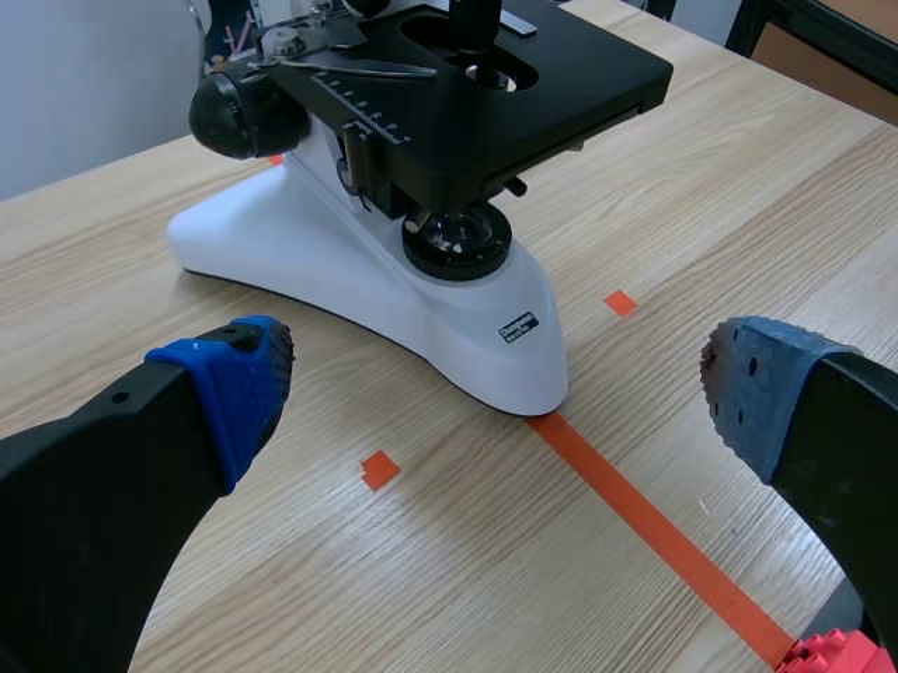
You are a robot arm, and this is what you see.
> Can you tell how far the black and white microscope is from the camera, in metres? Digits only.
0.212
